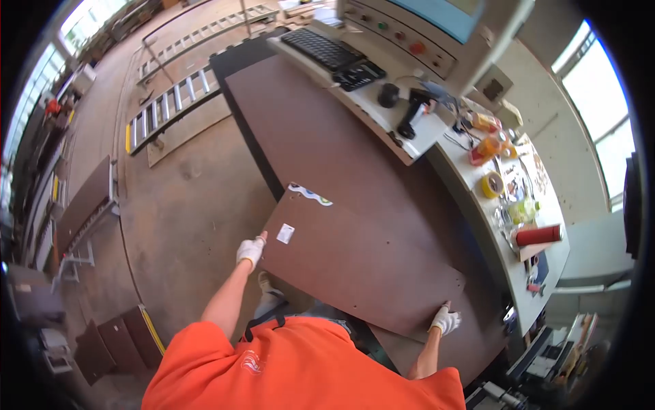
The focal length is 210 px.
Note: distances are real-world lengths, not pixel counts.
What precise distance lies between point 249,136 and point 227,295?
62.6 centimetres

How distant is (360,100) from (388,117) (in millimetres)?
82

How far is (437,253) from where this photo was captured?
2.233ft

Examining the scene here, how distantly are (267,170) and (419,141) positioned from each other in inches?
21.46

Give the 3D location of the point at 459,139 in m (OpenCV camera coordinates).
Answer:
(0.536, -0.251, 0.645)

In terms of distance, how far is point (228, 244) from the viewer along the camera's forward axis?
1531mm

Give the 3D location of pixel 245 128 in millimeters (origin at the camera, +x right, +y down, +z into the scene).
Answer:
(-319, -330, 824)

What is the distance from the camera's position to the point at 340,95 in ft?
1.652

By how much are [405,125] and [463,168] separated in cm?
34.8

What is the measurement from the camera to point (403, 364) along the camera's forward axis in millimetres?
581

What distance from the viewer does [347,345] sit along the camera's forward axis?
1.295ft

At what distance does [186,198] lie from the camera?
156.4 cm

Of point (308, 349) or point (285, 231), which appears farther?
point (285, 231)

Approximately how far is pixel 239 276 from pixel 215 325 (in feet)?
0.728

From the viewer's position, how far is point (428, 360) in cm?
42.2

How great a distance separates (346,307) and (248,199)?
1.221 metres

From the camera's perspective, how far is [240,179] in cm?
161.7

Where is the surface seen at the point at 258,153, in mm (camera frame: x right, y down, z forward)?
(-243, -206, 796)

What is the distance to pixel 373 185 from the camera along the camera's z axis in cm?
71.6
